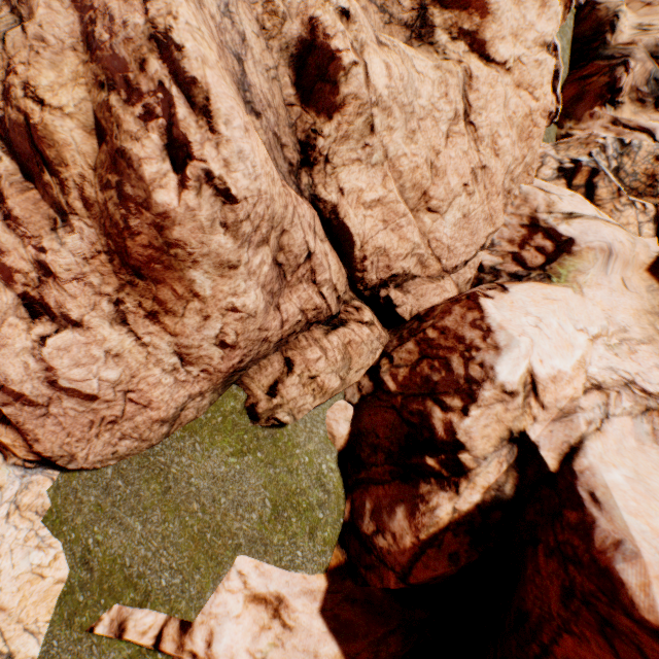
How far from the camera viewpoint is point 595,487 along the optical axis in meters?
4.40

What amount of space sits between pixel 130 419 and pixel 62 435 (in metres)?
1.11

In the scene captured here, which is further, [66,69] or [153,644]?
[153,644]

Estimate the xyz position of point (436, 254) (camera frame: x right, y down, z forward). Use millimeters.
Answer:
(2328, -1631, 7199)

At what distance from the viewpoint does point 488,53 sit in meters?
6.42

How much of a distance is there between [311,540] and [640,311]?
8387 millimetres

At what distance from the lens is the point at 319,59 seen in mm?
5051

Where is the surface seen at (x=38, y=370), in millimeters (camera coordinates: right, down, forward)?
(-4314, 603, 4887)

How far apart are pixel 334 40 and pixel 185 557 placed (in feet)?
28.2

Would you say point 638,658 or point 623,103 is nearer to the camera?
point 638,658

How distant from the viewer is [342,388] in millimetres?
6598

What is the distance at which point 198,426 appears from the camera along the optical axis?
238 inches

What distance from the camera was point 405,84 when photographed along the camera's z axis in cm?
568

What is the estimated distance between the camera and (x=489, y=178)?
718cm

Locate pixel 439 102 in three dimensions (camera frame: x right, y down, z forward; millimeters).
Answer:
(2070, -4285, 6219)

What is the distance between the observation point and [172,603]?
5.59 meters

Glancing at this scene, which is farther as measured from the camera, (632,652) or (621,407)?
(621,407)

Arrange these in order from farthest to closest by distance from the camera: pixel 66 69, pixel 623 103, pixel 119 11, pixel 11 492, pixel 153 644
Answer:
pixel 623 103 → pixel 11 492 → pixel 153 644 → pixel 66 69 → pixel 119 11

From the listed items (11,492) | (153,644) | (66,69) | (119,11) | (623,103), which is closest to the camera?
(119,11)

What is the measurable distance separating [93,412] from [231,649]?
4.44m

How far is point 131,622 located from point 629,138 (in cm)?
1558

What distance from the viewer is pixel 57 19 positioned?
4238 mm

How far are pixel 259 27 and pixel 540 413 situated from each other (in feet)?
24.2
